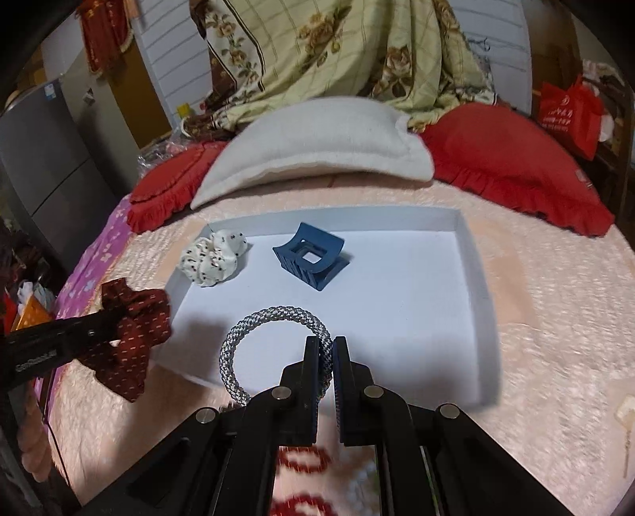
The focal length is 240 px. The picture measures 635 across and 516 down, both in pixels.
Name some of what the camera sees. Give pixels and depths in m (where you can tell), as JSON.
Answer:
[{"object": "silver braided ring", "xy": [235, 338]}, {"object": "white scrunchie", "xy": [212, 258], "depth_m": 0.262}]

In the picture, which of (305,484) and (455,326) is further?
(455,326)

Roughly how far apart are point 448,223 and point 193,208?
1.422 feet

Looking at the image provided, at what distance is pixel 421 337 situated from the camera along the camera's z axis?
0.188 meters

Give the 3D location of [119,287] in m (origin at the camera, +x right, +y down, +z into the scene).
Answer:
(-0.161, 0.004, 0.149)

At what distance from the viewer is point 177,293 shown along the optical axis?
0.898ft

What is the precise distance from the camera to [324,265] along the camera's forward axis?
22.7 cm

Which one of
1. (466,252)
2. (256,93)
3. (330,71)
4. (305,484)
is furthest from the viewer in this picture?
(256,93)

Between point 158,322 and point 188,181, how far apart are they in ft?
1.260

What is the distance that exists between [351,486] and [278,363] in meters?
0.119

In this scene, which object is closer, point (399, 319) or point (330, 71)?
point (399, 319)

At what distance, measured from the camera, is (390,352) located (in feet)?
0.611

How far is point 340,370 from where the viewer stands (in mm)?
91

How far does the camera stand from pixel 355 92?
62.1 centimetres

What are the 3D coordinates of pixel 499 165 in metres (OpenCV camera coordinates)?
(0.266, -0.172, 0.259)

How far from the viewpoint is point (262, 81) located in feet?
2.174

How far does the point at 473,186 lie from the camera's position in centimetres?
28.5

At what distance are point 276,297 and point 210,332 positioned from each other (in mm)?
81
